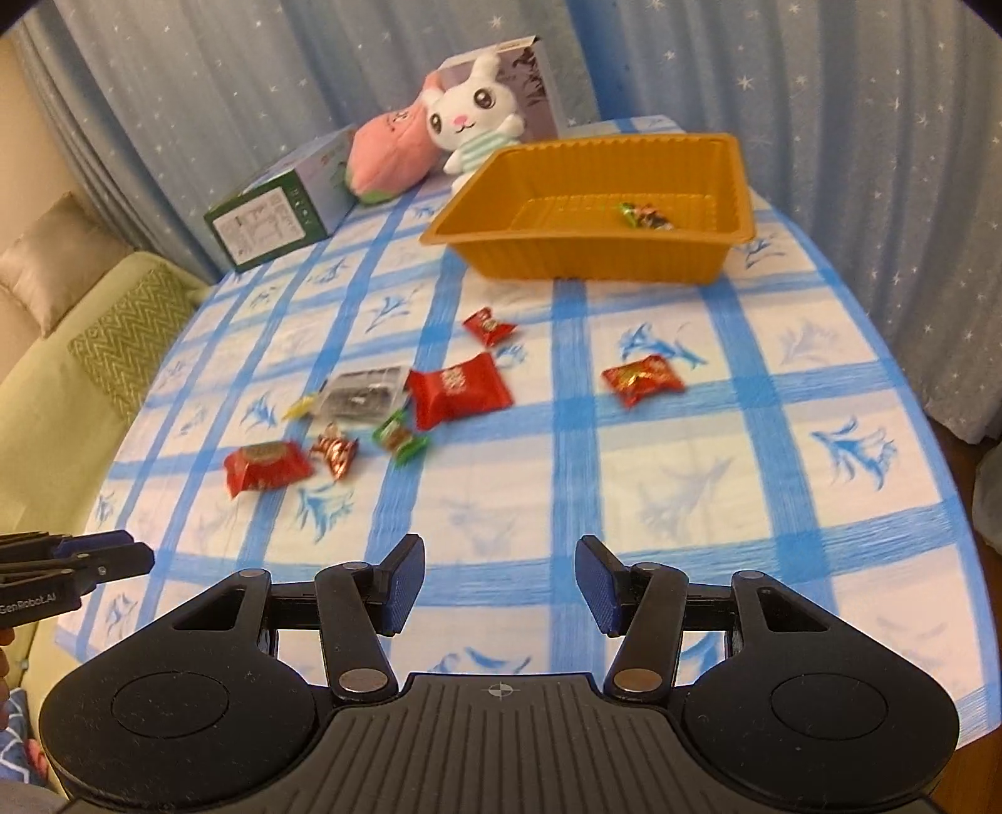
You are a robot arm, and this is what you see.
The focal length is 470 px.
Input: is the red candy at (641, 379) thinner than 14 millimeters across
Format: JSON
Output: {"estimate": false}
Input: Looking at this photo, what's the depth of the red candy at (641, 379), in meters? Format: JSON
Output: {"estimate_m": 0.285}
